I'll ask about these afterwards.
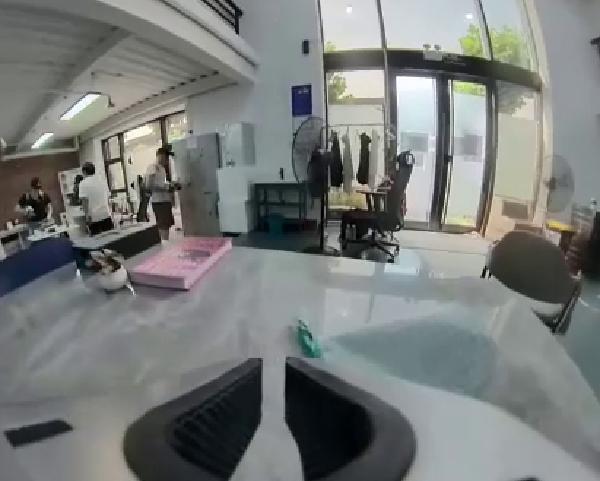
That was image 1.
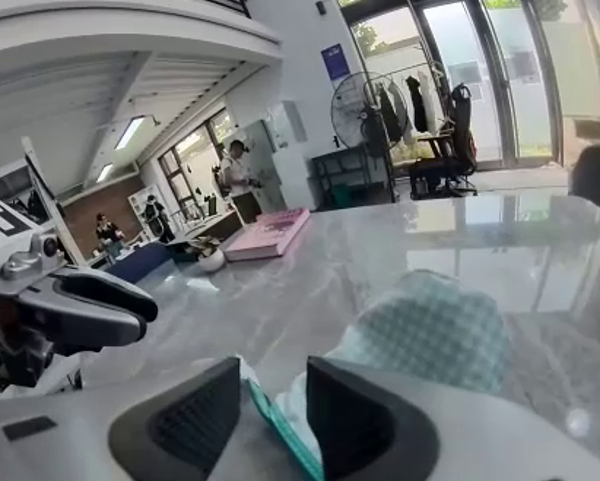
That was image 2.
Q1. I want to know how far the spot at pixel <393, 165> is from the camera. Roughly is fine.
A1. 2.9 metres

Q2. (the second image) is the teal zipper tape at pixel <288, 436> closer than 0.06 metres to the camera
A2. no

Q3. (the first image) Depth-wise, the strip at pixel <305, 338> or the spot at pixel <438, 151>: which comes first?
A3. the strip at pixel <305, 338>

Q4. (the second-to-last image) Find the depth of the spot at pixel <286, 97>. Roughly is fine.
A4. 2.9 metres

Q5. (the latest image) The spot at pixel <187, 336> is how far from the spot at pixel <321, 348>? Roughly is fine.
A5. 0.2 metres

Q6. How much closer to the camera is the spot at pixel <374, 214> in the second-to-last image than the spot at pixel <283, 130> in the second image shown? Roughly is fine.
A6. 0.8 metres

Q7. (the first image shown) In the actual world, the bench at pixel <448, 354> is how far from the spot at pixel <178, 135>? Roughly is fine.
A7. 4.7 metres

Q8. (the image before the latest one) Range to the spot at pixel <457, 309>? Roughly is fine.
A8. 0.3 metres

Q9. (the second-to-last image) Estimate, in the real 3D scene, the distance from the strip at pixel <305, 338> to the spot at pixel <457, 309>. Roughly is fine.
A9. 0.3 metres

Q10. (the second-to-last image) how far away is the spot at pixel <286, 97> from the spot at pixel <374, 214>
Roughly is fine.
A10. 2.1 metres

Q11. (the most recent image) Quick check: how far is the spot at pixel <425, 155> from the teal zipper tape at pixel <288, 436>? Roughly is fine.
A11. 3.2 metres

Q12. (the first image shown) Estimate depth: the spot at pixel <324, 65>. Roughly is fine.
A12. 2.8 metres

